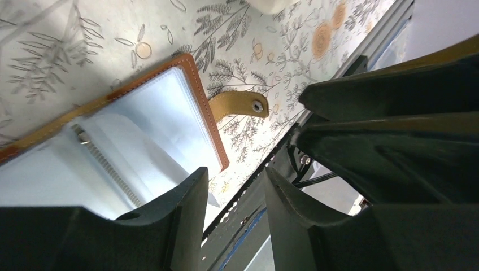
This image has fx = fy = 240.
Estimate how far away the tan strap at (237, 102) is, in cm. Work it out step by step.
True size: about 1.9 cm
Edges: (237, 91), (239, 114)
Size in the image = sqrt((239 - 237)^2 + (114 - 91)^2) = 23 px
Distance = focal length * true size / size in the image = 240 * 1.9 / 23 = 19.8 cm
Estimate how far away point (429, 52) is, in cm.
49.2
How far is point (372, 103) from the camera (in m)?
0.13
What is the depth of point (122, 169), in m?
0.15
